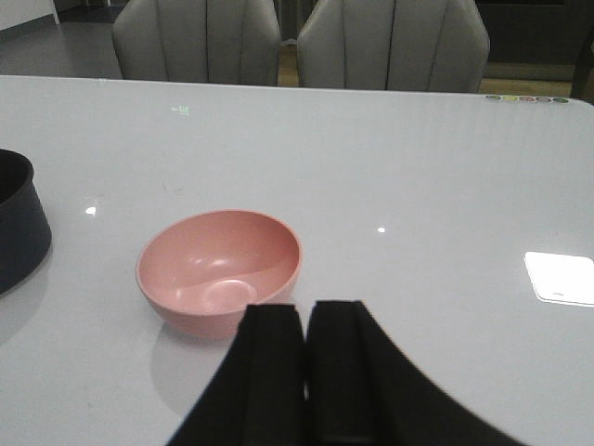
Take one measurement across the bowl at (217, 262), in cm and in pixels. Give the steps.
Real size ≈ 13.0 cm
Edges: (156, 310), (285, 226)
Apparent size = √((285 - 156)² + (310 - 226)²) = 154 px
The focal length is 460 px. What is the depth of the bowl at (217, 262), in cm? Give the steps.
Distance = focal length · real size / apparent size = 460 · 13.0 / 154 = 38.8 cm
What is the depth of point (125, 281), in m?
0.436
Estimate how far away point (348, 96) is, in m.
0.845
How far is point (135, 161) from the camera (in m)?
0.640
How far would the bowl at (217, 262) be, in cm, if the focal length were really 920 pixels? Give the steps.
Distance = focal length · real size / apparent size = 920 · 13.0 / 154 = 77.7 cm
